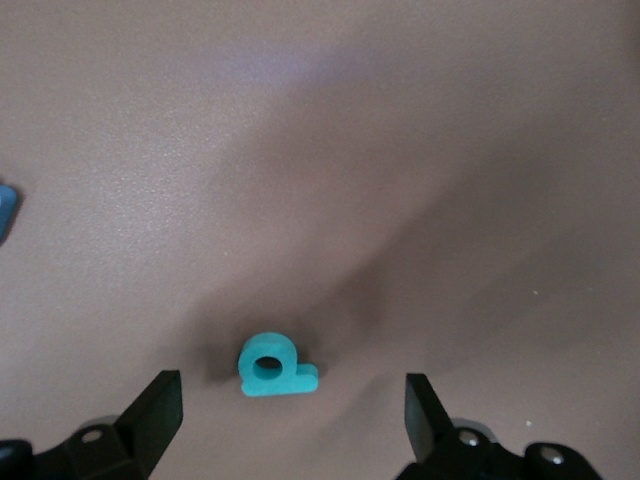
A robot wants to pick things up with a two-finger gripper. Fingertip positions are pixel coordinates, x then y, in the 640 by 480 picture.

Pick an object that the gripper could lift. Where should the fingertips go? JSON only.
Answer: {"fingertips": [[274, 310], [283, 409]]}

